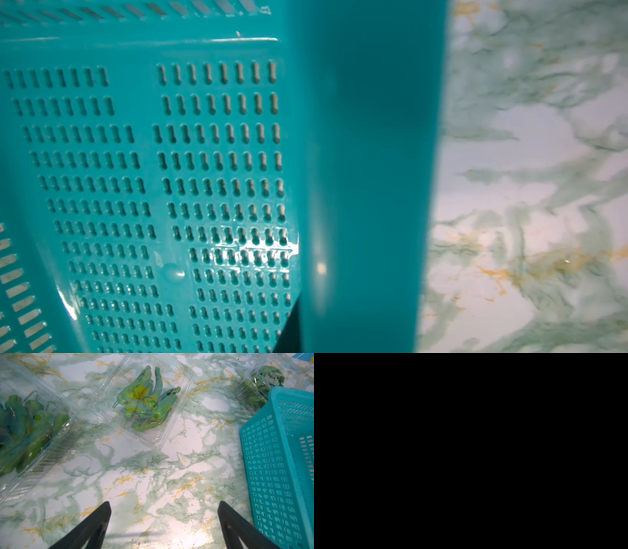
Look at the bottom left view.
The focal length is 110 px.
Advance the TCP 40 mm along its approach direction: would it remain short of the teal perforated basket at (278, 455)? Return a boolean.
true
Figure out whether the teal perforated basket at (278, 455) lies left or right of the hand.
Right!
